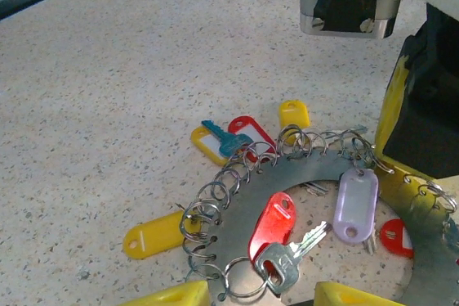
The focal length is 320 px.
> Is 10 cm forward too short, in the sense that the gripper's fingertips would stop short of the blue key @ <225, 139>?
yes
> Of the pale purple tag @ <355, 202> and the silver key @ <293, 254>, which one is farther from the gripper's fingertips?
pale purple tag
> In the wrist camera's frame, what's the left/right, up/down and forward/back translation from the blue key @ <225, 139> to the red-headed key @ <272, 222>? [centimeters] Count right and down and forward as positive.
3.2, 5.5, -5.5
